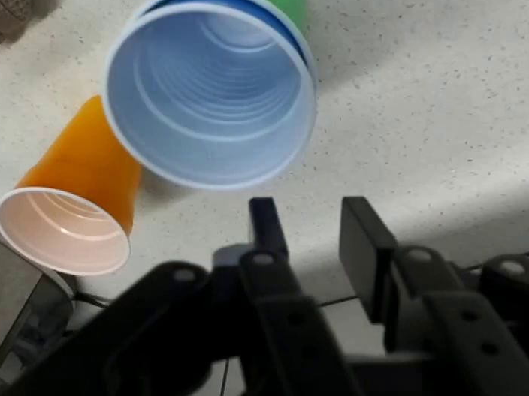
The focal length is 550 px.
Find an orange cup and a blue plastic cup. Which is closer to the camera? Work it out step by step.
Orange cup: at (59, 238), depth ≈ 38.0 cm
Blue plastic cup: at (210, 82), depth ≈ 30.1 cm
Depths: 30.1 < 38.0
Answer: blue plastic cup
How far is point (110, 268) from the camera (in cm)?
37.6
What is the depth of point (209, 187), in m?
0.289
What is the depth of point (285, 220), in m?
0.498
